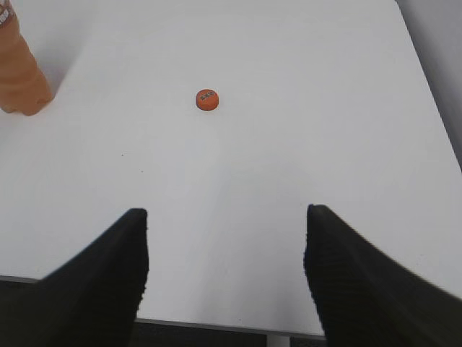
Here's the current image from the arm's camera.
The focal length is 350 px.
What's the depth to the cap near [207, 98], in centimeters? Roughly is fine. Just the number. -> 45
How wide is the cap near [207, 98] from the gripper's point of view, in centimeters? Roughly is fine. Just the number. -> 3
